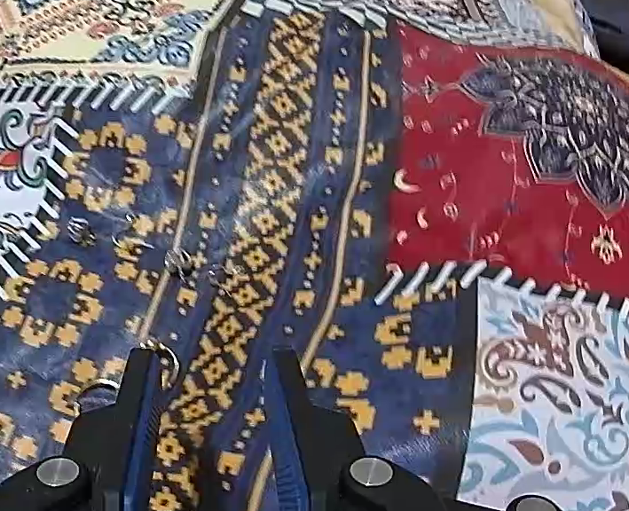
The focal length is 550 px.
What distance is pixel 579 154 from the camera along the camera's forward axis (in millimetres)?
211

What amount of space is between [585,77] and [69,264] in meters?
0.269

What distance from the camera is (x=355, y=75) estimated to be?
0.807 ft

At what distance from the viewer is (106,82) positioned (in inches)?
9.33

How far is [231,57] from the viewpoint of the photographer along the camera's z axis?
245mm

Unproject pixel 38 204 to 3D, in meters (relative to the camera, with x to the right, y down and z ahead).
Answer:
(-0.127, -0.024, 0.231)

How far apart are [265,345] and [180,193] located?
87 mm

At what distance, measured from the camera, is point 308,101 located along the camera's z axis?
24.0 centimetres

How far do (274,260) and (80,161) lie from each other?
10.4cm

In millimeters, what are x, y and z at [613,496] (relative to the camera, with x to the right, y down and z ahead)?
(84, 64, 122)

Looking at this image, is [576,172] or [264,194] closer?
[576,172]

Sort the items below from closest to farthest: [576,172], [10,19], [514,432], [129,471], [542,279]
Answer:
[129,471] < [514,432] < [542,279] < [576,172] < [10,19]

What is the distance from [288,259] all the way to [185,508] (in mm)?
104

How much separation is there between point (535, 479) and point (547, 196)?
110mm

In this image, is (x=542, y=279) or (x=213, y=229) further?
(x=213, y=229)

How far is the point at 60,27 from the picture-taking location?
0.255 meters

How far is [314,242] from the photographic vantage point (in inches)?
8.51

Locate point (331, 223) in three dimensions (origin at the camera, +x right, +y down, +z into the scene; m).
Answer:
(0.007, -0.013, 0.217)

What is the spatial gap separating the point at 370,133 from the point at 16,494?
0.208 meters

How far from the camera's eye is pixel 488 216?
7.74 inches

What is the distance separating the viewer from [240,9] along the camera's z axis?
275 mm

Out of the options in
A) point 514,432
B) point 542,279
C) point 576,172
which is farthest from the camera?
point 576,172
